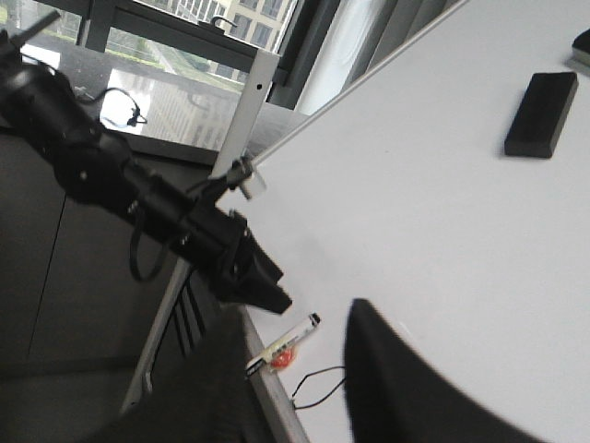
The marker is less than 300 mm from camera, true? No.
From this vantage point, how far off is the black eraser at (541, 113) in millimeters? 521 mm.
Seen from the camera, which is farther off, the spot at pixel (162, 333) or the spot at pixel (446, 306)? The spot at pixel (162, 333).
